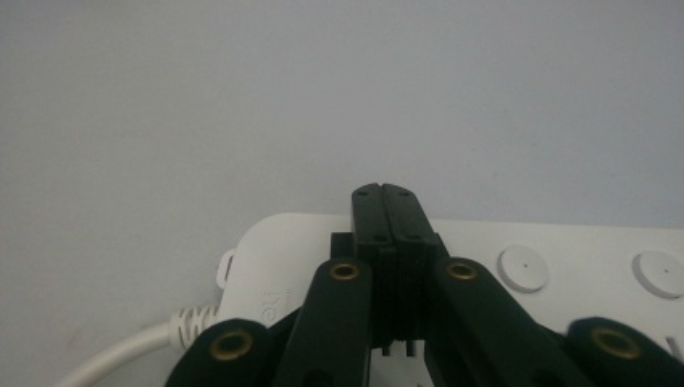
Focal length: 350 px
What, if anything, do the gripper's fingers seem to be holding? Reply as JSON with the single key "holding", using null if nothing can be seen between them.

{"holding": null}

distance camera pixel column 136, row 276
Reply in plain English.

Maybe 13.6 cm.

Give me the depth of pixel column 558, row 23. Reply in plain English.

The camera is 25.7 cm from pixel column 558, row 23.

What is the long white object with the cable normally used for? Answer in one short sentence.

It is normally used to plug several electrical devices into one power supply.

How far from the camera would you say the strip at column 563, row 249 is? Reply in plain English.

11.6 cm.

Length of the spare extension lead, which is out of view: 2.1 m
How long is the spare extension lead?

2.1 m

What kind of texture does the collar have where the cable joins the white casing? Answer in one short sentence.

It has a ribbed texture.

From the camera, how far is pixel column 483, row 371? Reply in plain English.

It's about 5.0 cm away.

